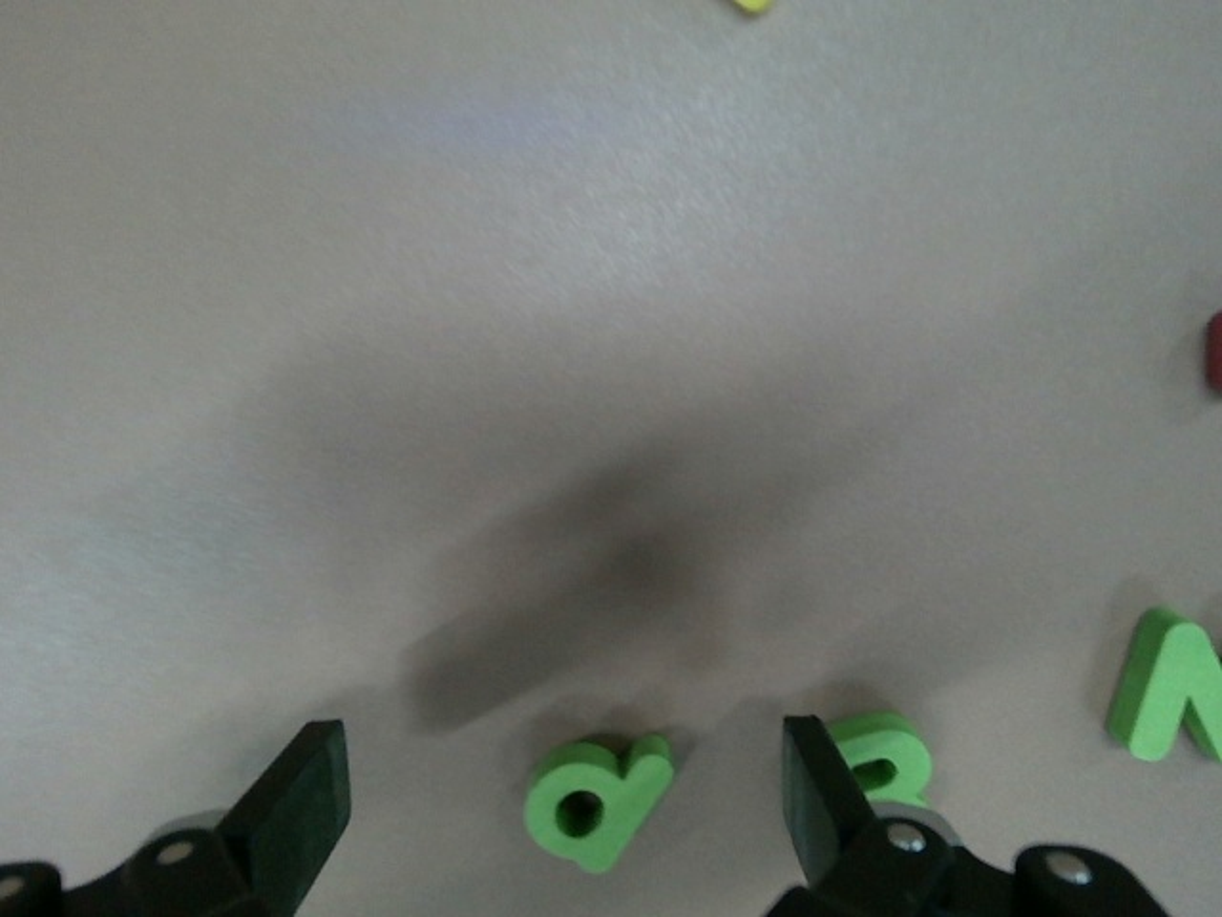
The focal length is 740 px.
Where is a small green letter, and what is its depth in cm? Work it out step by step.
Position in the image: (592, 801)
Edges: (550, 755), (642, 820)
Apparent size = √((642 − 550)² + (820 − 755)²) = 113 px
Actual size ≈ 2.5 cm
Distance = focal length × actual size ÷ apparent size = 740 × 2.5 ÷ 113 = 16.4 cm
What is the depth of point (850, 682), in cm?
16.1
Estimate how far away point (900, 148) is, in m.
0.14
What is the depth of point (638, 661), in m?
0.16
